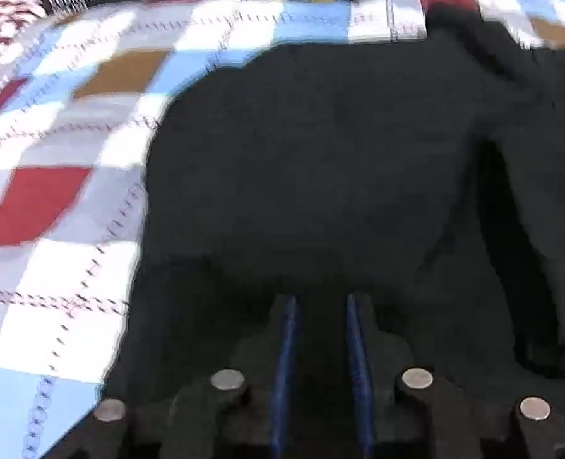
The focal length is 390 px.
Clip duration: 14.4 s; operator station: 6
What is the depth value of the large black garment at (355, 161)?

I'd estimate 7.1 inches.

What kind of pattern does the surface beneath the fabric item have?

It has a patchwork of colored blocks with lines that look like stitching.

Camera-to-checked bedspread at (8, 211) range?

8.8 inches or so.

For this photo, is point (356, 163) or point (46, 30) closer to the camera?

Point (356, 163) is closer.

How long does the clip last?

14.4 s

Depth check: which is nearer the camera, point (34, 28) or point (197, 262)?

Should be point (197, 262).

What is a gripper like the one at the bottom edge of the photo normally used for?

It is used to grasp, hold and move objects.

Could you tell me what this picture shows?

A dark piece of fabric, probably a garment, lies spread on a colorful patchwork-patterned cloth, with dark gripper parts visible at the bottom edge.

